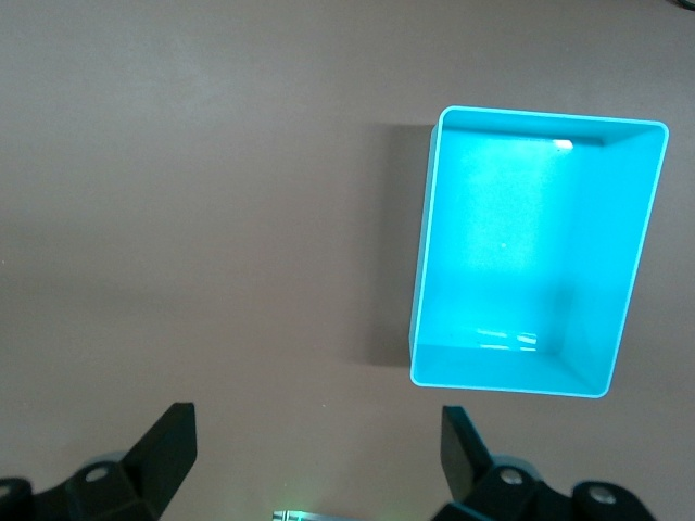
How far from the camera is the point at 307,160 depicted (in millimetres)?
544

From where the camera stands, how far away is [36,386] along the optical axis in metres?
0.622

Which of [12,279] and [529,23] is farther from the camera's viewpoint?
[12,279]

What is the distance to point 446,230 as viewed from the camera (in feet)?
1.842

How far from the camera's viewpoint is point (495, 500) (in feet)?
0.314

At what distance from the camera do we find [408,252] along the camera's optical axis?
1.869 ft

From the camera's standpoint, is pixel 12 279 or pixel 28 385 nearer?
pixel 12 279

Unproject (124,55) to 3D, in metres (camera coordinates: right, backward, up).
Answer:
(-0.280, -0.517, 0.256)

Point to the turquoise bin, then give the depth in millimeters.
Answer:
[426, 250], 469 millimeters

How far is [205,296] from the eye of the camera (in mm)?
587

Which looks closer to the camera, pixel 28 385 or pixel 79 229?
pixel 79 229

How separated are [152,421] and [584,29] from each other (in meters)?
0.795

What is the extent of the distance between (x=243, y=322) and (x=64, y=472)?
39.2 cm

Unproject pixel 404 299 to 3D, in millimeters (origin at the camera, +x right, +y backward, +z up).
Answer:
(76, -585, -51)

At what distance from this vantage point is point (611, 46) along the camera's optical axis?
0.507 meters

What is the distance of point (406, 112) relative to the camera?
1.734ft

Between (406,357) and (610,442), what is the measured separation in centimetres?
34.3

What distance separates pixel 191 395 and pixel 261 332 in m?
0.149
